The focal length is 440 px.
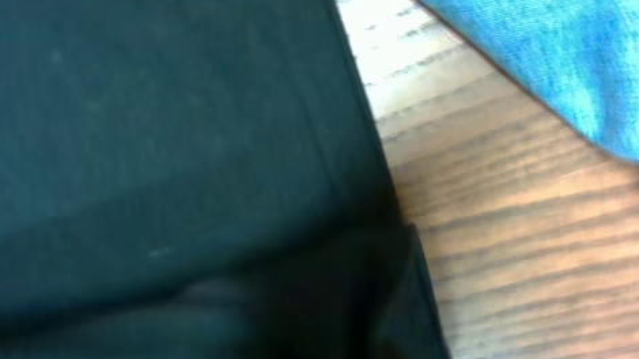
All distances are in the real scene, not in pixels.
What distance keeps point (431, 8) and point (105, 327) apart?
0.164 meters

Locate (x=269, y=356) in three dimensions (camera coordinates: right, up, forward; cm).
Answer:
(-1.8, -6.6, 16.3)

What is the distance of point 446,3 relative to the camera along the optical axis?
13.5 cm

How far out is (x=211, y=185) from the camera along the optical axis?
15.7 cm

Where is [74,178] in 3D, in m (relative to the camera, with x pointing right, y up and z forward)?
(-0.088, 0.000, 0.163)

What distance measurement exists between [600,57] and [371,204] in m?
0.081

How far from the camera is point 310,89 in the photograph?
15.0cm

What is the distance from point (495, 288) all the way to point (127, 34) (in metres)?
0.154

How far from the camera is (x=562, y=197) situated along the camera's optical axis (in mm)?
146

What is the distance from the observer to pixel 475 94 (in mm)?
146

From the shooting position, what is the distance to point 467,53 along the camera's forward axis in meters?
0.144

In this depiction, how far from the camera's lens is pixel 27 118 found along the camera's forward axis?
0.527ft

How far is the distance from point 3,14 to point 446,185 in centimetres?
16.1

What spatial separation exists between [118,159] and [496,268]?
0.139m

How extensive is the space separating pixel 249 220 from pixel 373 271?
0.154 feet

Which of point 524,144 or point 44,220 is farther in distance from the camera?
point 44,220

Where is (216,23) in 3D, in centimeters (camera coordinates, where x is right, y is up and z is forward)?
(-3.4, 5.1, 14.9)

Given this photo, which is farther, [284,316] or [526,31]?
[284,316]

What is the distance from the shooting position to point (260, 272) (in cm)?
15.9

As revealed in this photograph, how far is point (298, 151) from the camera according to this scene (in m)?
0.152
